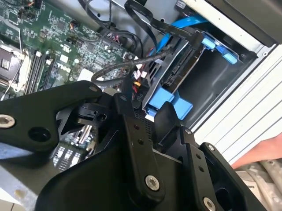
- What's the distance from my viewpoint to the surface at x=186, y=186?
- About 0.078 m from the camera.
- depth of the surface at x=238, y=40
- That's 0.167 m.
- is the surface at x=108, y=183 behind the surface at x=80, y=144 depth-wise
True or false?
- false
